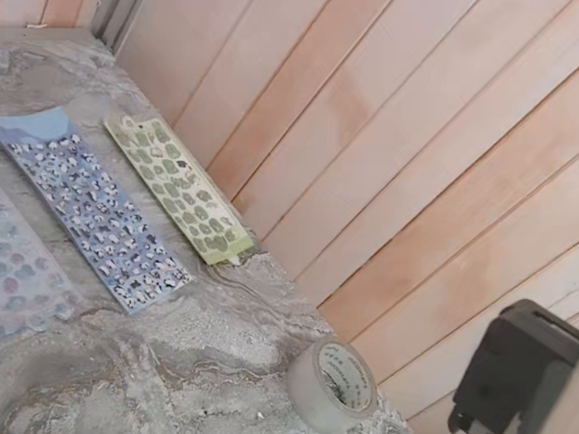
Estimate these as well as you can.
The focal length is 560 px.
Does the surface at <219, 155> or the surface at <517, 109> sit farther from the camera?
The surface at <219, 155>, I'd say.
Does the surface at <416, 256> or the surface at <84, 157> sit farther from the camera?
The surface at <416, 256>, I'd say.
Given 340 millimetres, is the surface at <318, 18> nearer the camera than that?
No
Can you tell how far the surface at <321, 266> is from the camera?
Roughly 757 millimetres.
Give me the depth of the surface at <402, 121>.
Somewhere near 674 millimetres.
